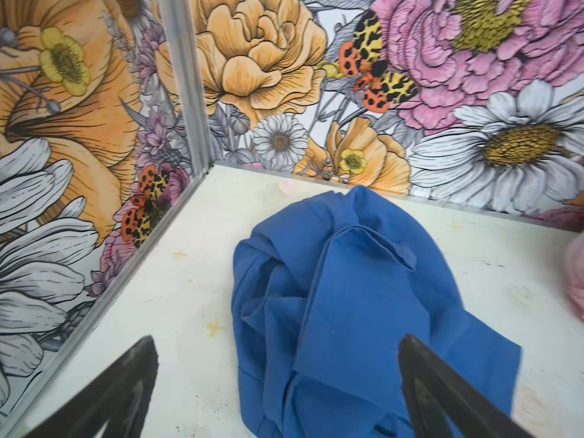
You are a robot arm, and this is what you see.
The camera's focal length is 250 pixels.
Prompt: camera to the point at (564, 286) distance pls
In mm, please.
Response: 417

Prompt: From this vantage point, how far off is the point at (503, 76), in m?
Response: 0.405

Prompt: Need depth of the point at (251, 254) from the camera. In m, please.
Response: 0.354

